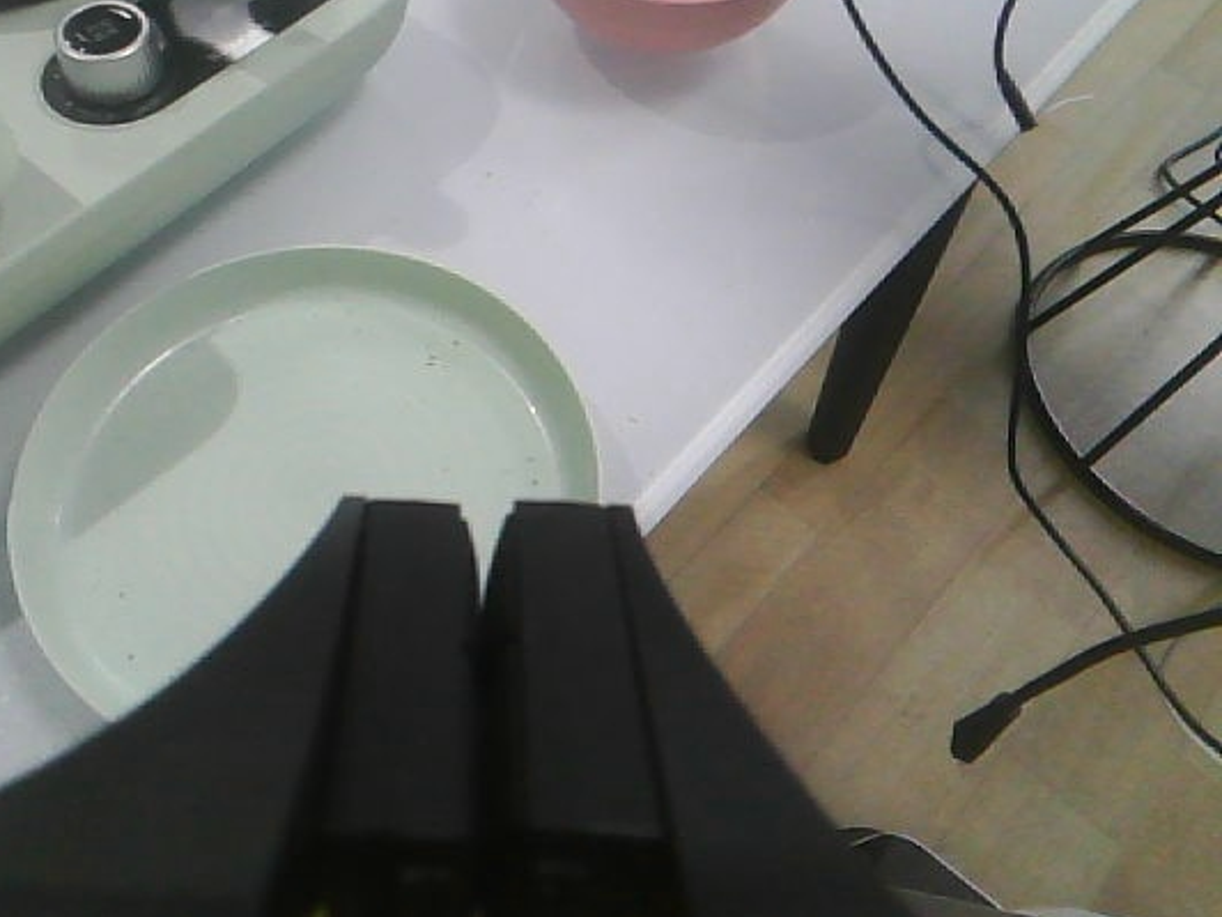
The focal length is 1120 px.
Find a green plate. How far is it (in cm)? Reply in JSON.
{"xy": [290, 382], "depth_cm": 39.8}
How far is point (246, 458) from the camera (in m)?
0.38
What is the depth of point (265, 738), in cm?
7.4
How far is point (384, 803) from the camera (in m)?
0.07
